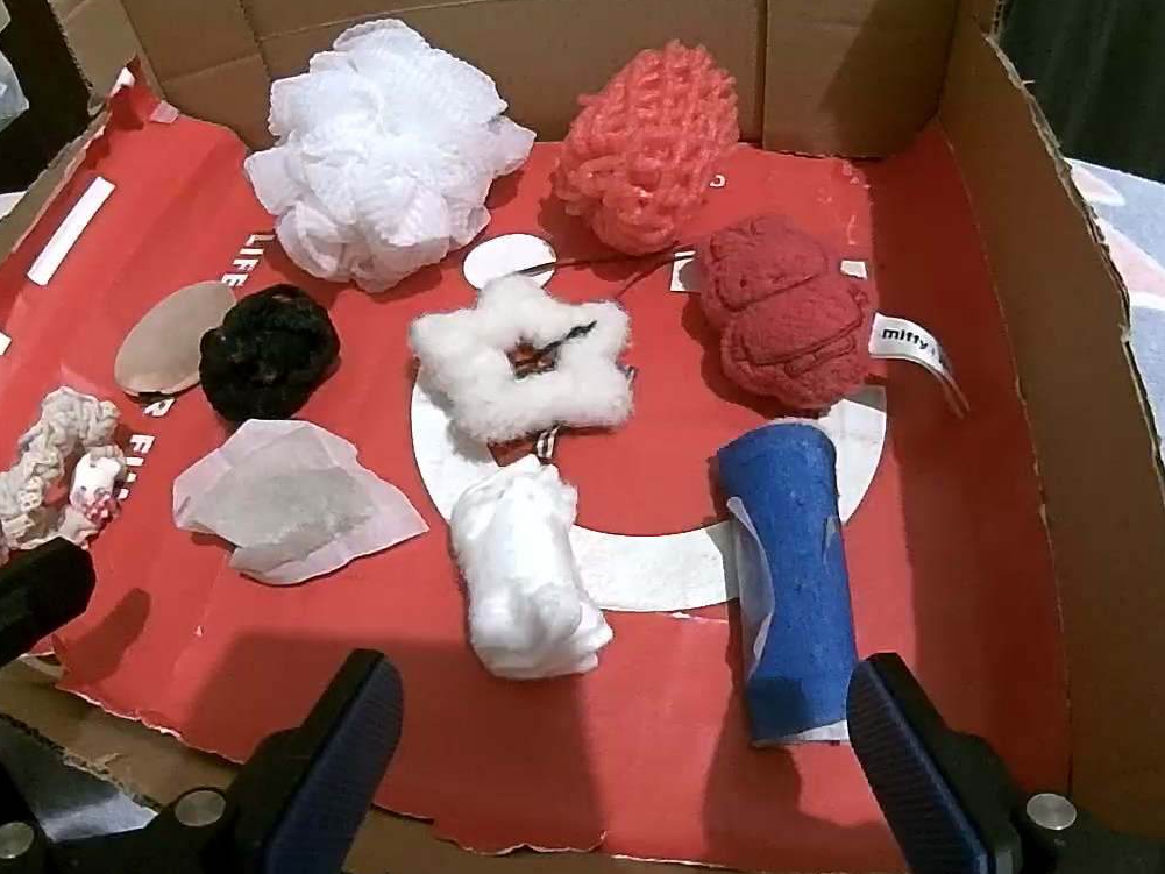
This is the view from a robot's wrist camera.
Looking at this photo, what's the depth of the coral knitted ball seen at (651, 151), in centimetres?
Maybe 19.8cm.
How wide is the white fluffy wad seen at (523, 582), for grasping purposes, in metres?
Maybe 0.027m.
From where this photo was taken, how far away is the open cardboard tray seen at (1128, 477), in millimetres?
Close to 106mm.
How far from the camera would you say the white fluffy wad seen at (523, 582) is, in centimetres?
About 15.4cm from the camera.
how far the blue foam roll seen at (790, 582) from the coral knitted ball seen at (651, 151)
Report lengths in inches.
It's about 5.1in.
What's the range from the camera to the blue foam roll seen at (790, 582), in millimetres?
153mm.
